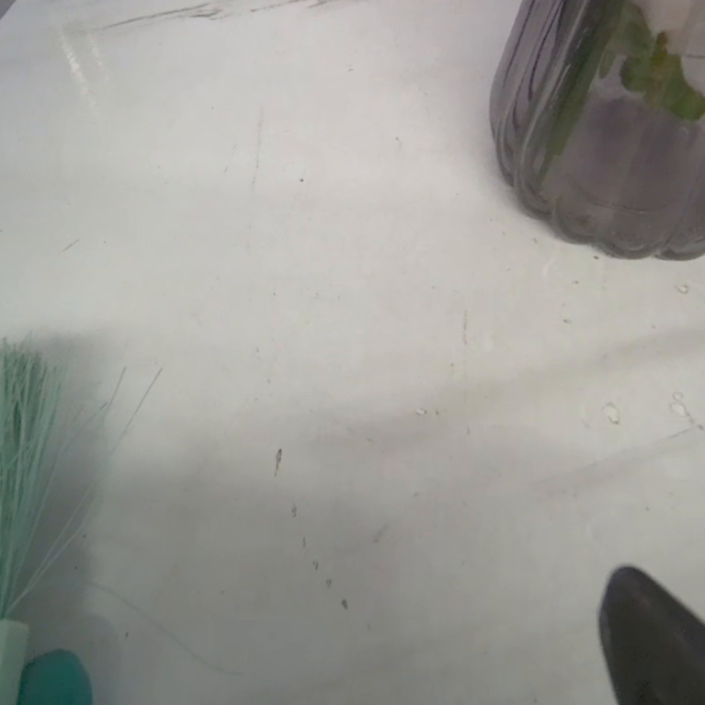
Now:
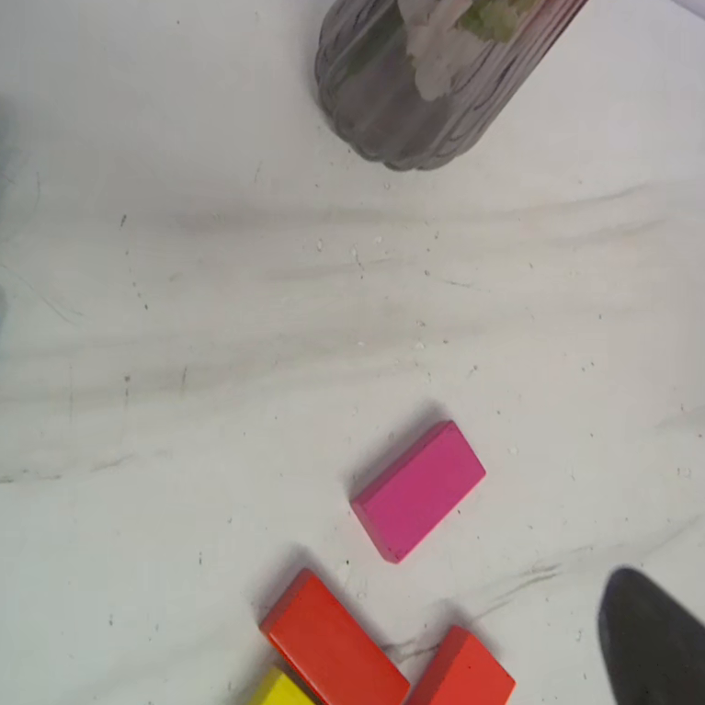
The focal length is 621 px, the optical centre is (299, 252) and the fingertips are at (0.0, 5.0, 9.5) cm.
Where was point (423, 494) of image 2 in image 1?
out of view
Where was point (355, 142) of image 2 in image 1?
[601, 240]
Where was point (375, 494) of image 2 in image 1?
out of view
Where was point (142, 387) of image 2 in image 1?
out of view
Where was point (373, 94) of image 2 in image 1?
[607, 154]
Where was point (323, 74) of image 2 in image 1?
[514, 168]
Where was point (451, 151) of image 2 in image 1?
out of view
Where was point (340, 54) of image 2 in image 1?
[532, 121]
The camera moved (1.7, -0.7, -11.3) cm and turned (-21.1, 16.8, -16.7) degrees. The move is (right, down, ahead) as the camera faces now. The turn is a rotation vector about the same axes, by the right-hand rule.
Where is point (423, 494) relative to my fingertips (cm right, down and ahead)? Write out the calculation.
Match in image 1: out of view, so can't triangulate
Depth ≈ 28.1 cm
Right of the camera ≈ 5.6 cm
Down from the camera ≈ 10.3 cm
Offset = (right, down, depth) - fingertips = (5.6, 10.3, 28.1) - (0.0, 5.0, 9.5) = (5.6, 5.3, 18.6) cm
Between the fingers? no
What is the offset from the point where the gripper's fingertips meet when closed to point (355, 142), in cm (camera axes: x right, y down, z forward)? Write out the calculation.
Match in image 1: (601, 240)
Lens distortion: small
Corrected for the turn = (601, 240) rotated by (21.1, -16.8, 16.7) degrees = (433, 74)
Parallax in x = 433 - 355 = 78 px
Pixels from centre = 433 - 299 = 134 px
Depth = (focal length * move right - pixels from centre * move ahead) / parallax = (621 * 1.7 - 134 * (-11.3)) / 78 = (1055.7 - (-1514.2)) / 78 = 2569.9 / 78 = 32.9 cm
Right of the camera ≈ 3.0 cm
Down from the camera ≈ -5.5 cm
Offset = (right, down, depth) - fingertips = (3.0, -5.5, 32.9) - (0.0, 5.0, 9.5) = (3.0, -10.5, 23.4) cm
Between the fingers? no
